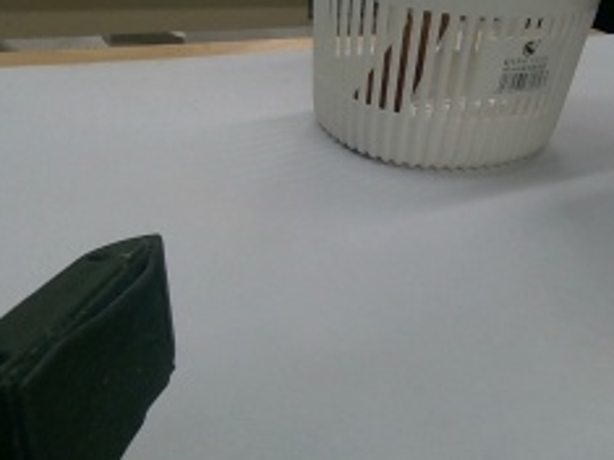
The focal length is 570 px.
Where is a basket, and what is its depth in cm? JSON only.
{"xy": [445, 92], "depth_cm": 27.4}
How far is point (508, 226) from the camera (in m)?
0.267
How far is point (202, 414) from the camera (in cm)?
16.5
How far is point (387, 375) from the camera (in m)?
0.184
